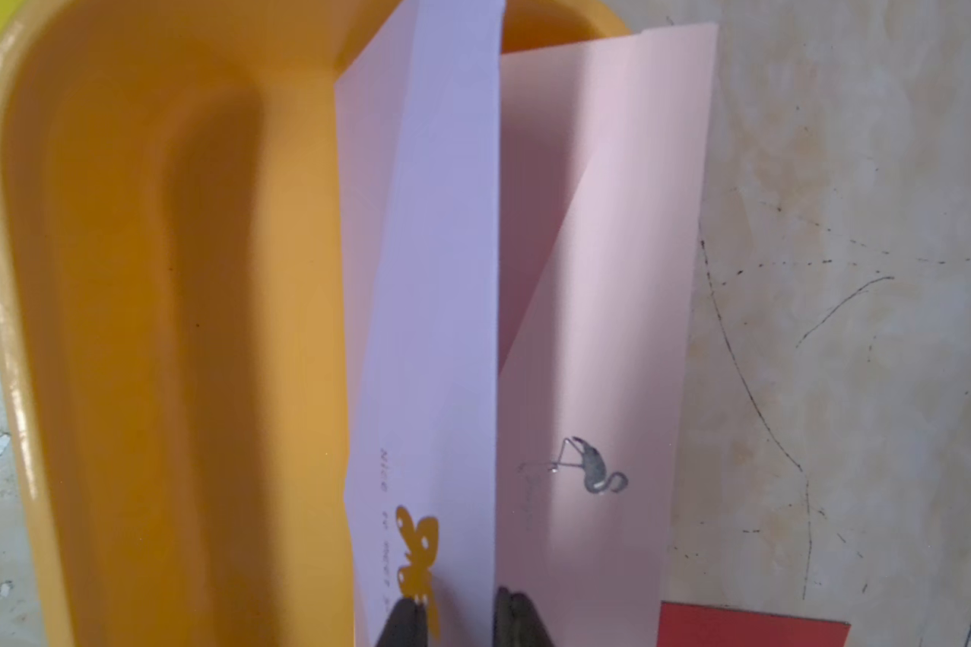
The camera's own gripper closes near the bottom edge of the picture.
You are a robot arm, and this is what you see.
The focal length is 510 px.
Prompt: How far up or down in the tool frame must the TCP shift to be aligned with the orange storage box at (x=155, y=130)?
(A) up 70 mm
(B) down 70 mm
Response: A

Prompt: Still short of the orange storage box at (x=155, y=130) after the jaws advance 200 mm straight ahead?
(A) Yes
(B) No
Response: B

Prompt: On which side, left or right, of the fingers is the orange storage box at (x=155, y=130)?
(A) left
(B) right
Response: A

